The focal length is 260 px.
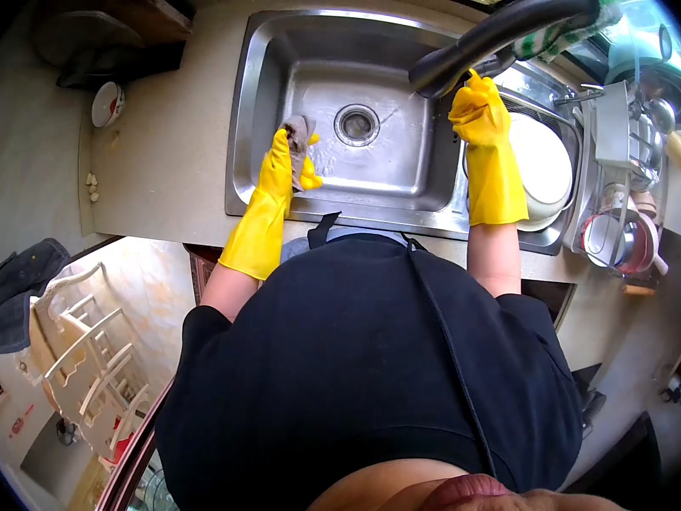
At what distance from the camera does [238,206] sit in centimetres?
46.8

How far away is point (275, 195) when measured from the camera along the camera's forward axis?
37.6 centimetres

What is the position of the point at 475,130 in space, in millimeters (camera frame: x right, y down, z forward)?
(193, -180, 310)

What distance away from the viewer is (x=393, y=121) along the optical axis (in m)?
0.596

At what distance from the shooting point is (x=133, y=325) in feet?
5.297

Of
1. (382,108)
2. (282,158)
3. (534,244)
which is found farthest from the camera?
(382,108)

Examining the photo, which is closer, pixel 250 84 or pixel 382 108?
pixel 250 84

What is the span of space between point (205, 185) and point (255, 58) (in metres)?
0.273

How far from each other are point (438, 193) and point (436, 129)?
16.4cm

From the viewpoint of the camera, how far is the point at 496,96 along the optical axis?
0.911 ft

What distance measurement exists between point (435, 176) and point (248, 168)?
0.442 meters

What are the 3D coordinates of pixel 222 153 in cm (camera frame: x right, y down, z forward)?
(-22.6, -19.4, 43.9)

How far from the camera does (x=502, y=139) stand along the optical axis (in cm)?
28.7

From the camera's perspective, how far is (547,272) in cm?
51.2

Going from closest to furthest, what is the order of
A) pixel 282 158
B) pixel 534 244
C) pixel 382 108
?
pixel 282 158, pixel 534 244, pixel 382 108

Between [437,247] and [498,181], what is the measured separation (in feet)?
0.693

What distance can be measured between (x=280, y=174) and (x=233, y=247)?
0.128 metres

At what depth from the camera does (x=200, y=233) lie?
496mm

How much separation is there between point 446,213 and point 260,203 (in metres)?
0.349

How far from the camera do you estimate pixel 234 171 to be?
44.2 centimetres

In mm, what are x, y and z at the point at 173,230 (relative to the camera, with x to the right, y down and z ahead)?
(-375, -55, 503)

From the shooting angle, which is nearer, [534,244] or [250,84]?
[250,84]
